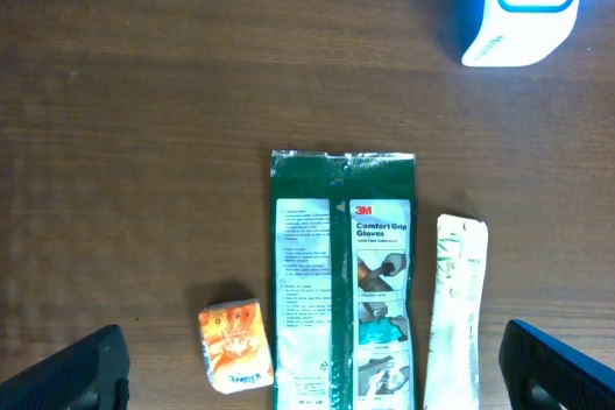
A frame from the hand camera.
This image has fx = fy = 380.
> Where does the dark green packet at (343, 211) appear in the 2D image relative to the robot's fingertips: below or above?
above
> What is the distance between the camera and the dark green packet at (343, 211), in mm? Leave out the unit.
361
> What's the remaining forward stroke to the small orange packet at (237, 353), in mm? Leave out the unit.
168
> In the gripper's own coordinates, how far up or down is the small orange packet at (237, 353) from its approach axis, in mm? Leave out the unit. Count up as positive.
-183
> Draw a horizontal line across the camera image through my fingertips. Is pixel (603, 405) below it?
yes
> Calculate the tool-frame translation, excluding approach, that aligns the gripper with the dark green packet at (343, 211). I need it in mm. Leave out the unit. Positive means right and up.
25, -88
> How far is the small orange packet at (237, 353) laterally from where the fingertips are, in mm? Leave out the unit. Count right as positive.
-69
